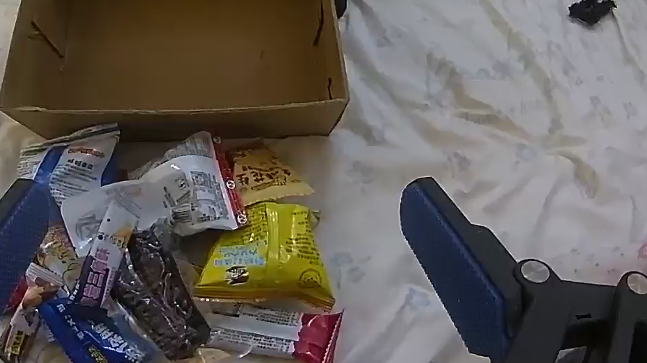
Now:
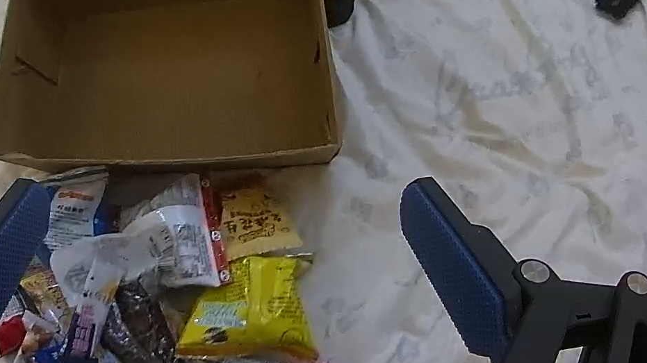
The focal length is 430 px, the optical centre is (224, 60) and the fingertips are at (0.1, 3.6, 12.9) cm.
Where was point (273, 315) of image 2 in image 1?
[291, 254]
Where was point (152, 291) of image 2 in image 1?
[165, 241]
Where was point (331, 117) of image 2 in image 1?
[335, 78]
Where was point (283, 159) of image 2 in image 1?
[290, 120]
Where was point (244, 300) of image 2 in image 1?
[262, 240]
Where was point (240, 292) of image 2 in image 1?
[257, 234]
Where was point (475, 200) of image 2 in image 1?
[469, 164]
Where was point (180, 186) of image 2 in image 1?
[193, 140]
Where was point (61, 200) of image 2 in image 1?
[71, 155]
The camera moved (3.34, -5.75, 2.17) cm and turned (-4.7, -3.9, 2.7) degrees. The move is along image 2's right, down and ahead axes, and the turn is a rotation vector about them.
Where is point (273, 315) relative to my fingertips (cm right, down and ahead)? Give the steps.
In image 1: (291, 254)
Lens distortion: too large to triangulate
Depth ~ 22.5 cm
Right of the camera ~ 2.9 cm
Down from the camera ~ 15.4 cm
From the fingertips = (right, down, depth) - fingertips = (2.9, 15.4, 22.5) - (0.1, 3.6, 12.9) = (2.8, 11.8, 9.6) cm
Is that point where the fingertips would close? no
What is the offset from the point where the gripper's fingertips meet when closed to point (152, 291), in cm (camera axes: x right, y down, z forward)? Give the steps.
In image 1: (165, 241)
Lens distortion: too large to triangulate
Depth ~ 26.3 cm
Right of the camera ~ -5.0 cm
Down from the camera ~ 16.0 cm
From the fingertips = (right, down, depth) - fingertips = (-5.0, 16.0, 26.3) - (0.1, 3.6, 12.9) = (-5.1, 12.4, 13.4) cm
Is that point where the fingertips would close? no
